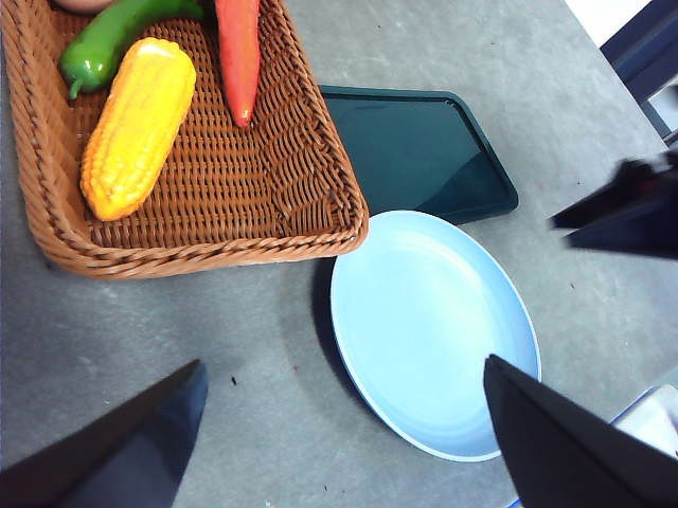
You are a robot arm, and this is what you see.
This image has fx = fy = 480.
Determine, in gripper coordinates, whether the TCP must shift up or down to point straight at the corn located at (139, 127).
Up.

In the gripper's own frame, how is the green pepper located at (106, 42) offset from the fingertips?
16.0 cm to the left, 9.1 cm up, 24.3 cm forward.

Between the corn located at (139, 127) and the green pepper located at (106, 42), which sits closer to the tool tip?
The corn.

